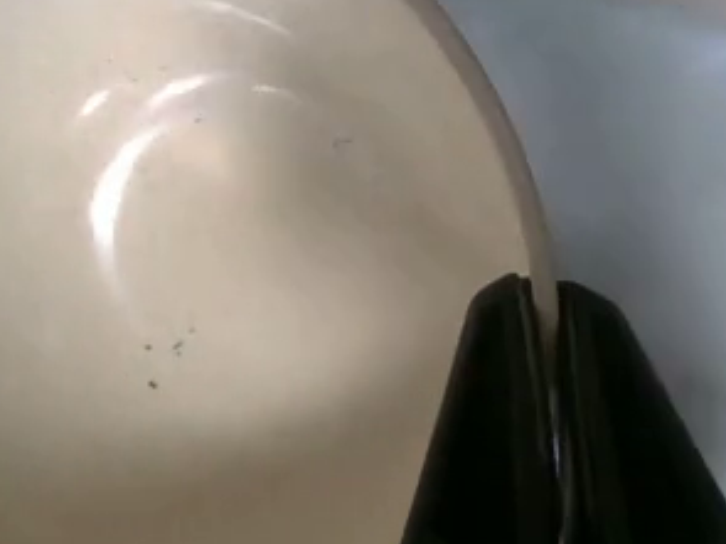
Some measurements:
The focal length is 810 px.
Depth of the surface at [579, 244] from the viewer (mm)? Roughly is fine.
579
Please verify whether the lens is less than 200 mm from the surface at [562, 193].
No
depth from camera for the surface at [697, 404]
Use mm. Roughly is fine.
573
